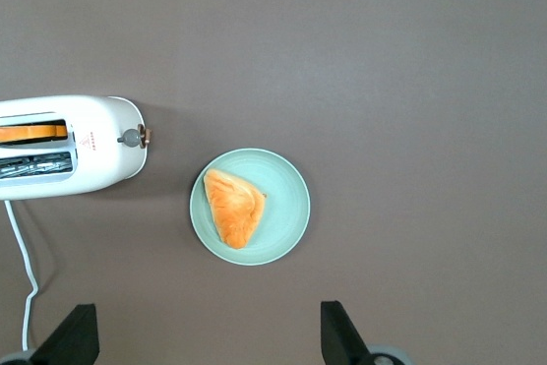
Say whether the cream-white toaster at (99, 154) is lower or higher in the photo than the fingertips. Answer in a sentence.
In the photo, the cream-white toaster at (99, 154) appears higher than the fingertips.
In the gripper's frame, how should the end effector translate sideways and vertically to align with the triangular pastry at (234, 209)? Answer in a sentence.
It's 0.004 m to the right and 0.067 m down.
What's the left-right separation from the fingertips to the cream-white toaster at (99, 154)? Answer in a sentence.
My estimate is 0.167 m to the left.
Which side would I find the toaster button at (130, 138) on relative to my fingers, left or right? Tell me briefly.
Easy: left.
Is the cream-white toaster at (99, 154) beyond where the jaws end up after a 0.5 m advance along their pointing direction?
No
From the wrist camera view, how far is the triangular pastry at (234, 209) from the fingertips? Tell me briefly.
roughly 0.449 m
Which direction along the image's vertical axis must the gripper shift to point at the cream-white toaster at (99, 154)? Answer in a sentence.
Move the hand up.
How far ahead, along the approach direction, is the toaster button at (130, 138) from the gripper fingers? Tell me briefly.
0.354 m.
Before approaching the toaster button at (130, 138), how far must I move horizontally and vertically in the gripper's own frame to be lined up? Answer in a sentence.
The in-plane displacement from the gripper axis to the toaster button at (130, 138) amounts to 0.132 m to the left and 0.049 m up.
